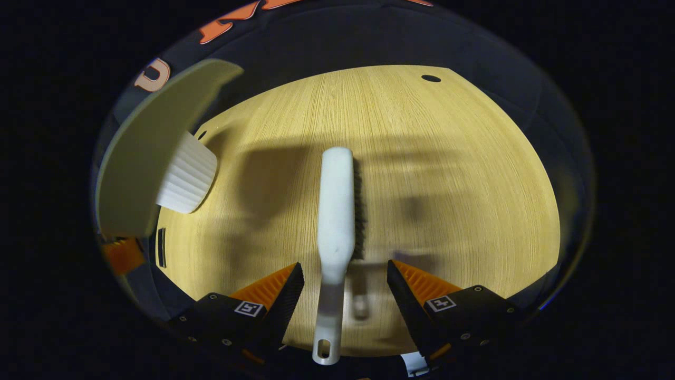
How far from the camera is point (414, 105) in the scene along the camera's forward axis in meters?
0.257

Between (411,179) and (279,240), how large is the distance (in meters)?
0.189

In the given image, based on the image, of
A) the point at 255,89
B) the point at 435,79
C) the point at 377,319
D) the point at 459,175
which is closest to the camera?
the point at 377,319

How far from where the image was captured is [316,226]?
0.653 ft

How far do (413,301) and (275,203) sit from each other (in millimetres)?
212

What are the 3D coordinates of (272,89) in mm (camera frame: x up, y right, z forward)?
(441, -246, 478)

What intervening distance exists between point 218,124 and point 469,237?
31.15 inches

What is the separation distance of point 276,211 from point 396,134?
0.219 metres

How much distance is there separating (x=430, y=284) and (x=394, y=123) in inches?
10.14

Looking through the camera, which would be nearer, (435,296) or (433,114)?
(435,296)

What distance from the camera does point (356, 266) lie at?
0.544 ft

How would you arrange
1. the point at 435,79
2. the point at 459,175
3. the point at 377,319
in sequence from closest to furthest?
the point at 377,319 < the point at 459,175 < the point at 435,79

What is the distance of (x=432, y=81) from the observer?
0.966ft

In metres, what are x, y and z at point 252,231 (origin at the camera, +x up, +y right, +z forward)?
(-0.061, -0.125, 0.218)

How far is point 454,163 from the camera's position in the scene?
188 mm

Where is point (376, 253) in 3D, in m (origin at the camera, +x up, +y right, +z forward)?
(-0.071, 0.040, 0.167)

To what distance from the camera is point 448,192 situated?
0.572 ft

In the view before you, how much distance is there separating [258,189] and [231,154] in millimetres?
171

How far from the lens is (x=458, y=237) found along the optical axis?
14.9cm

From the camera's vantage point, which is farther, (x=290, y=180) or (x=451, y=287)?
(x=290, y=180)

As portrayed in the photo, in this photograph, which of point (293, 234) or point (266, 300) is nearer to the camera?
point (266, 300)

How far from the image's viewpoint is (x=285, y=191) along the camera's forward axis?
0.235 meters

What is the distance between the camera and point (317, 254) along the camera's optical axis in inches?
7.18
